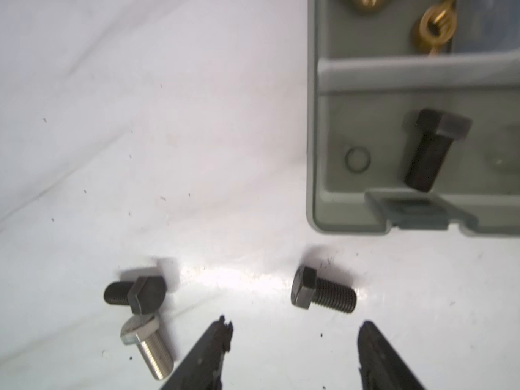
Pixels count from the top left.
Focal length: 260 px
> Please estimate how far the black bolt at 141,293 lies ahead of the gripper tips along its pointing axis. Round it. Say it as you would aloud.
six centimetres
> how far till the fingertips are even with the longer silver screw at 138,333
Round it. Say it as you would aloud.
six centimetres
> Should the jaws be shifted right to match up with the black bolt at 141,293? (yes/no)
no
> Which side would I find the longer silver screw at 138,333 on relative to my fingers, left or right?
left
